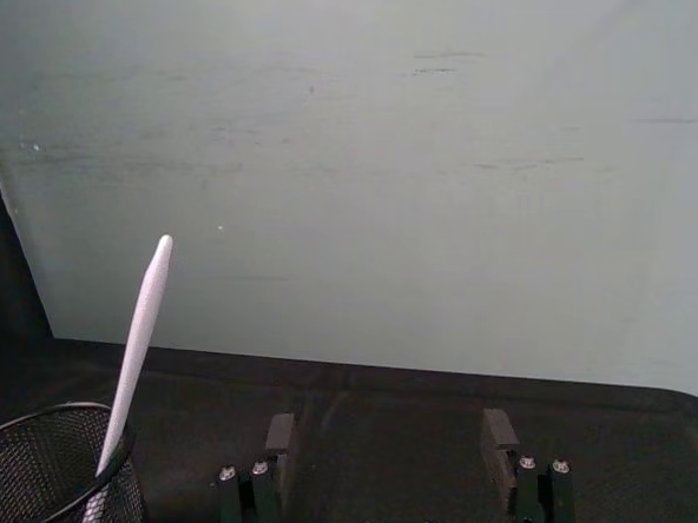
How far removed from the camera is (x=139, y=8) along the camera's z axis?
26.64 inches

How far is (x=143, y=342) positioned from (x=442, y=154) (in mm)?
534

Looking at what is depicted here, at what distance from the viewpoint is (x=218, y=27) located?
0.66 metres

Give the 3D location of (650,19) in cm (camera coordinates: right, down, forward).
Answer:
(36.6, -29.5, 55.0)

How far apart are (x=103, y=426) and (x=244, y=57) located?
0.56 meters

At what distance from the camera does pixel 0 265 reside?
2.787ft

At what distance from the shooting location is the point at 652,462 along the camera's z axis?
33.4 cm

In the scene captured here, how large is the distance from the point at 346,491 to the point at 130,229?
67.3 centimetres

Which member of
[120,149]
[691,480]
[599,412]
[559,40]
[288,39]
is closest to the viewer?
[691,480]

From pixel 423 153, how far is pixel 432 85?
94 millimetres

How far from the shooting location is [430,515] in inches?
12.03

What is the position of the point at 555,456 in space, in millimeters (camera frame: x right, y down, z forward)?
(154, 145, 342)

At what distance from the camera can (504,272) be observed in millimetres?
710

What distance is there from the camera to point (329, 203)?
72.7 cm

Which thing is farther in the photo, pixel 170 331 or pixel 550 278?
pixel 170 331

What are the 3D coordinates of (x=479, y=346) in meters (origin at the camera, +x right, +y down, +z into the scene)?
(0.217, 0.142, 0.769)

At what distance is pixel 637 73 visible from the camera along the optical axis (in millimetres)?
573

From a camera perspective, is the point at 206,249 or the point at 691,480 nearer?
the point at 691,480

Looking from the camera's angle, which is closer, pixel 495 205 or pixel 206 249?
pixel 495 205

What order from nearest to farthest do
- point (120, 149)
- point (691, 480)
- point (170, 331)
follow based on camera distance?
point (691, 480) < point (120, 149) < point (170, 331)

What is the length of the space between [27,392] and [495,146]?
618mm

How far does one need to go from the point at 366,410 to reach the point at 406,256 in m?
0.37

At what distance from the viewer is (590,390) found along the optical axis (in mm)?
398
